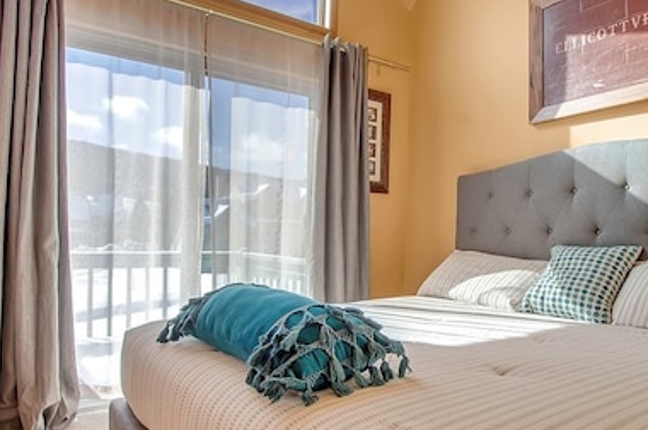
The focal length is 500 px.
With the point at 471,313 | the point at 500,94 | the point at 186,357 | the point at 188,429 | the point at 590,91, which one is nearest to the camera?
the point at 188,429

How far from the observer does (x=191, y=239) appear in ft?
9.06

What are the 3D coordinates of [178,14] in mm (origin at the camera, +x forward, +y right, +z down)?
(2813, -738, -1040)

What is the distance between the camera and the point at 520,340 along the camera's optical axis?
147cm

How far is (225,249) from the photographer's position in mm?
2896

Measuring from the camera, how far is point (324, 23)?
336cm

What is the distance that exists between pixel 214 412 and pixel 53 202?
5.48 ft

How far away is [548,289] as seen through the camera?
6.71 feet

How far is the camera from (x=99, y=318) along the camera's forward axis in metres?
2.60

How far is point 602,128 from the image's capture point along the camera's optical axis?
2.40m

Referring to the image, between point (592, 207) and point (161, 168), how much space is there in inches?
85.2

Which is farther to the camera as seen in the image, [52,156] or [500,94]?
[500,94]

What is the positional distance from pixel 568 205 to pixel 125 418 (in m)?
2.13

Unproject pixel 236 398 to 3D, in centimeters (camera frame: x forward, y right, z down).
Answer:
(104, -17, 37)

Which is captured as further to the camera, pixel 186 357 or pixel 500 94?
pixel 500 94

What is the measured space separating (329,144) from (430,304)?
1.29m

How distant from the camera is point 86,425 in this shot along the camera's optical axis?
2.44m

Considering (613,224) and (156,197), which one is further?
(156,197)

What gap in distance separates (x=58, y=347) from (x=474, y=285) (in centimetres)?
194

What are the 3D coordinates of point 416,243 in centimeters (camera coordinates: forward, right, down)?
(355, 68, 21)

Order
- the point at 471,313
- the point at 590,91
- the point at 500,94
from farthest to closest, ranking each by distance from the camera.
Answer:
the point at 500,94
the point at 590,91
the point at 471,313

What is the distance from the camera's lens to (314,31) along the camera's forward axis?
3.24 meters

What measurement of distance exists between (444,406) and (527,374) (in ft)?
1.08
